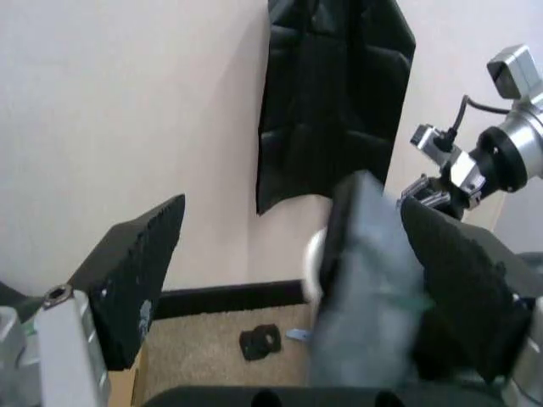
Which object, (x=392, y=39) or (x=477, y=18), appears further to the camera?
(x=477, y=18)

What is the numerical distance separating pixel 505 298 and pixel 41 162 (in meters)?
0.570

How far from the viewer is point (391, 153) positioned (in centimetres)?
52.9

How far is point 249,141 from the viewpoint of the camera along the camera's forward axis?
527 millimetres

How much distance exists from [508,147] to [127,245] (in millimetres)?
421

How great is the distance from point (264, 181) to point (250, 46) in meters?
0.178

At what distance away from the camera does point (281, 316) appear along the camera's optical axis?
0.639m

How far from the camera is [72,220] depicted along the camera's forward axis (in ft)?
1.567

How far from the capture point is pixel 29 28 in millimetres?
387

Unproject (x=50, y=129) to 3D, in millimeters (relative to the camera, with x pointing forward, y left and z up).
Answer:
(429, 347, 90)

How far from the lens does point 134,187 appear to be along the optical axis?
491mm

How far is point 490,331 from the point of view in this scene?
78mm

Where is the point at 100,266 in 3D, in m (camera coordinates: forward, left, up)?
(0.078, 0.049, -0.013)

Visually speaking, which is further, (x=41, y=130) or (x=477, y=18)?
(x=477, y=18)

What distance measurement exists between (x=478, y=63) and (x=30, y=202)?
36.36 inches

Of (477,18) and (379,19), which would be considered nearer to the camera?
(379,19)

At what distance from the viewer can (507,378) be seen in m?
0.075

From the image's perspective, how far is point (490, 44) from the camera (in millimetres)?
616

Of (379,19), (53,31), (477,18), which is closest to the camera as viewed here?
(53,31)

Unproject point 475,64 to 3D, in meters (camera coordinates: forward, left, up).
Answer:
(0.620, -0.467, 0.240)

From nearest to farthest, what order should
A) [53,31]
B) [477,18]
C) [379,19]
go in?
[53,31] < [379,19] < [477,18]

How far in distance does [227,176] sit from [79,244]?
0.284m

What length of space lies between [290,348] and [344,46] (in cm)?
45.7
